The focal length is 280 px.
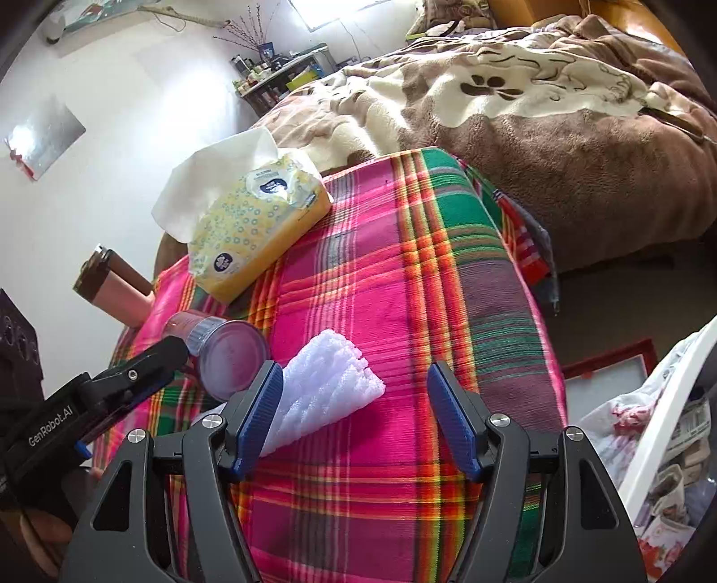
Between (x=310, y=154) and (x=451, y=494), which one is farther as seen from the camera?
(x=310, y=154)

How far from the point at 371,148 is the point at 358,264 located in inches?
11.43

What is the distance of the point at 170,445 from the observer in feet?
0.20

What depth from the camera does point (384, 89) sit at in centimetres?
51.6

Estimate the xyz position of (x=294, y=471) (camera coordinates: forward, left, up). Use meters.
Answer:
(0.120, 0.030, -0.089)

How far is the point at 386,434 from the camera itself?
0.11m

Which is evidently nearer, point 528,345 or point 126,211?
point 528,345

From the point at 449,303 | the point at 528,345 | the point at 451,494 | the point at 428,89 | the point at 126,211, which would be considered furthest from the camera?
the point at 126,211

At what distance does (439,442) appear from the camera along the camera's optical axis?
0.10 meters

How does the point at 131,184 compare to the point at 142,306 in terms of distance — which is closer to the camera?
the point at 142,306

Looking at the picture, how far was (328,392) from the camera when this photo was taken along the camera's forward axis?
0.12m

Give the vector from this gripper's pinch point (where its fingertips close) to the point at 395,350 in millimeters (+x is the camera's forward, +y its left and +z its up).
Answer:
(4, -20, 11)

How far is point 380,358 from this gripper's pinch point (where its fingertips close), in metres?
0.02

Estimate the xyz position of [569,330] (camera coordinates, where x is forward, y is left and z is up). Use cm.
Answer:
(28.3, -29.1, -4.4)

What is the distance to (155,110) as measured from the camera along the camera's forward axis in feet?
3.39

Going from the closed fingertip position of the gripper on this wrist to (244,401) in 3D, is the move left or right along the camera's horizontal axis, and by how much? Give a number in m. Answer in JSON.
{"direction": "left", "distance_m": 0.038}

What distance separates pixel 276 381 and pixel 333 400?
0.03 m

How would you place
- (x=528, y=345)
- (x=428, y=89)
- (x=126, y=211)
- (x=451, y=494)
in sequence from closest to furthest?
(x=451, y=494) → (x=528, y=345) → (x=428, y=89) → (x=126, y=211)

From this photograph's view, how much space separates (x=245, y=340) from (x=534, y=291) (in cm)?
33.3

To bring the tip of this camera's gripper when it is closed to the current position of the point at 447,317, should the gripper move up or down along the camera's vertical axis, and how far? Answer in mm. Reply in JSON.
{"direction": "up", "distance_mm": 27}

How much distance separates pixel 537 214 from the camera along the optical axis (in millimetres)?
262

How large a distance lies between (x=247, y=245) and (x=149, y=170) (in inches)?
58.44

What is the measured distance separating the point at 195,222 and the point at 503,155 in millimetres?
353

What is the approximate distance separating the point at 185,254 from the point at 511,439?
617mm

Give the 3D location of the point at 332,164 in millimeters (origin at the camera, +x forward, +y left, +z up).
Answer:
(418, 32, 219)

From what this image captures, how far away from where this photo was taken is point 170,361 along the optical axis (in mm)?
123

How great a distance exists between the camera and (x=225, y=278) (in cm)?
20.4
